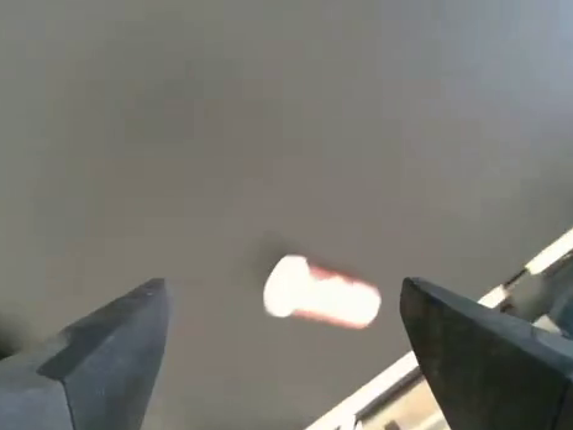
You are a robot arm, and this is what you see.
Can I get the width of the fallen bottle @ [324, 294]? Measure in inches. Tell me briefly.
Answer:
1.2 in wide.
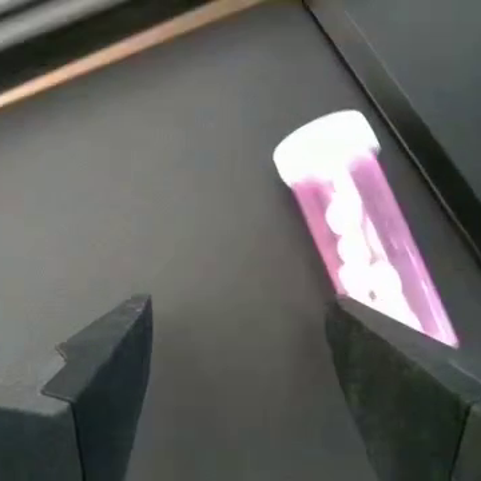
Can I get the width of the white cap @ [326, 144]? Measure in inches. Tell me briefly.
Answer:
0.6 in wide.
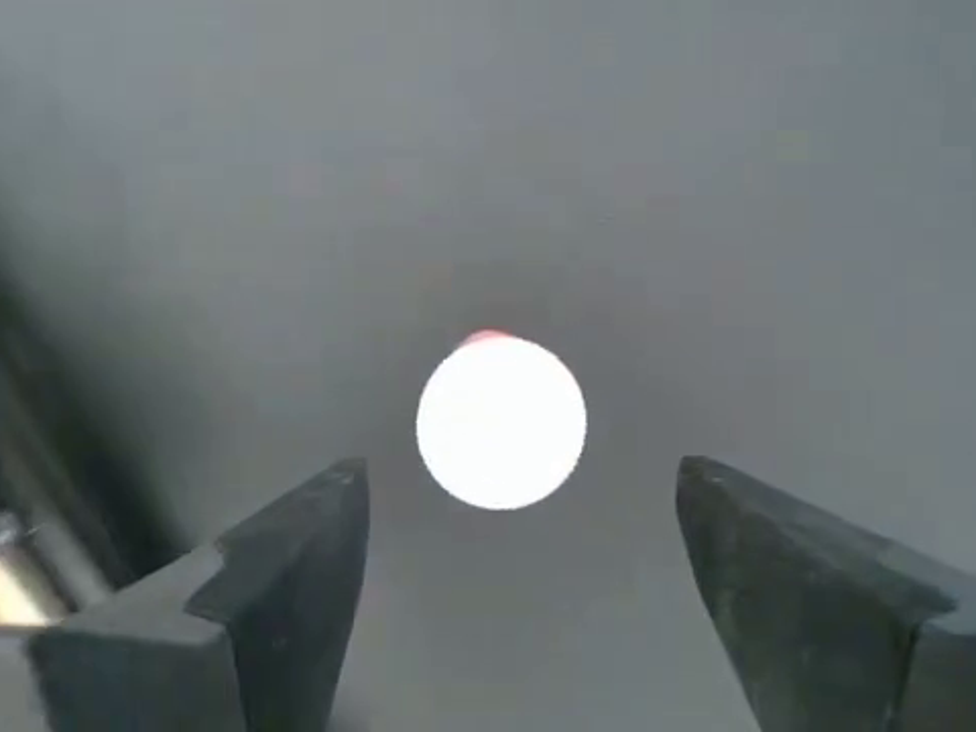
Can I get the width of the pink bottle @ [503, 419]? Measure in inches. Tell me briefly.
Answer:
1.1 in wide.
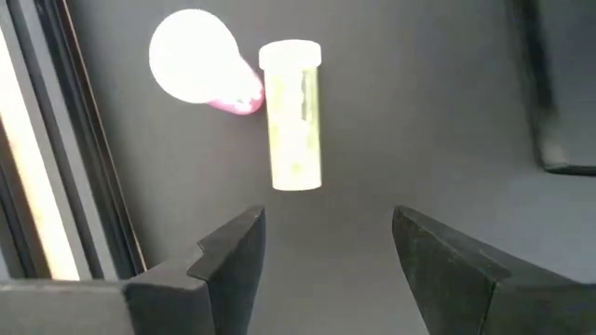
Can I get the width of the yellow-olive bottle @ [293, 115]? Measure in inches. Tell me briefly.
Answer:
0.9 in wide.
